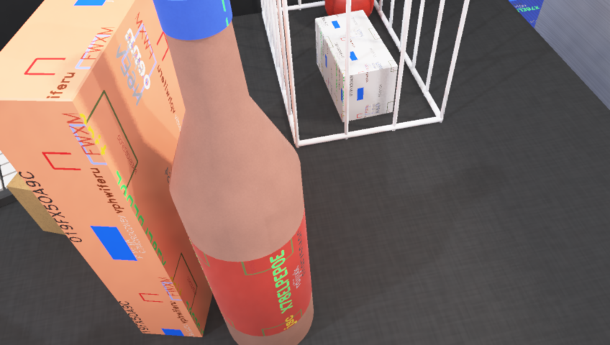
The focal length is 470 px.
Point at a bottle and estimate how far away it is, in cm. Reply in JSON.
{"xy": [237, 182], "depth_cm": 23.9}
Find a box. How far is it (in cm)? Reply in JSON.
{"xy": [364, 65], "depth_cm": 52.3}
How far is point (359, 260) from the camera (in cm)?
44.3
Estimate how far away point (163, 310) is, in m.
0.37
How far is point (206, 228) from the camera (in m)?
0.25
